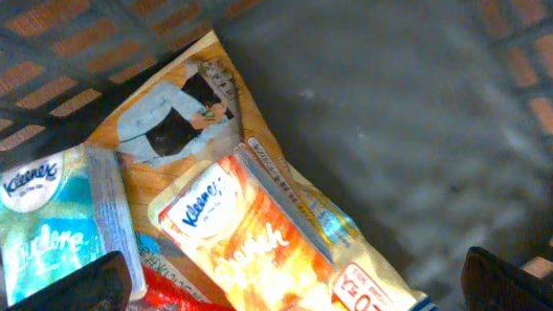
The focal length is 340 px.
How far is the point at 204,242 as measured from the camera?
0.164 m

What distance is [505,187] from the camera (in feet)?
0.744

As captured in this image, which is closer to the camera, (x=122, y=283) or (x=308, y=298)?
(x=122, y=283)

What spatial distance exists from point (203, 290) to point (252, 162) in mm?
76

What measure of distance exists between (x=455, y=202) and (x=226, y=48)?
184 mm

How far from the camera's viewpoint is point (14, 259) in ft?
0.520

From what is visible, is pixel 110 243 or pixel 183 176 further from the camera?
pixel 183 176

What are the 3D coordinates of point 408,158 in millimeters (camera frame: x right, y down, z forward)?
(90, 2, 225)

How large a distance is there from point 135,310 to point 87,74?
0.396 feet

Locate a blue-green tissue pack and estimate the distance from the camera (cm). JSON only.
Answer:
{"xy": [51, 220], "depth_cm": 15.3}

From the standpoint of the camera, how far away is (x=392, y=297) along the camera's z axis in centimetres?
19.7

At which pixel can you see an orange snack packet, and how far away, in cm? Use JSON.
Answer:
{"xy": [277, 237], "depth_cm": 15.7}

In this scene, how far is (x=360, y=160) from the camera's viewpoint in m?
0.224

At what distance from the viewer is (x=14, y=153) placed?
0.202 m

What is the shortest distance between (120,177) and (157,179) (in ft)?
0.057

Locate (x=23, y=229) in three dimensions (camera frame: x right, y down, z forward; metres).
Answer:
(-0.112, 0.033, 0.158)

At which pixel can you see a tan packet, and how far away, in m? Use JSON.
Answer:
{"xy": [178, 106], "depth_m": 0.185}

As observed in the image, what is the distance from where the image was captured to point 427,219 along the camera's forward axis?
0.228 meters

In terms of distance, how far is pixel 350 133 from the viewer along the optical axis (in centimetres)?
22.3

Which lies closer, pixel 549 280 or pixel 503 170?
pixel 549 280
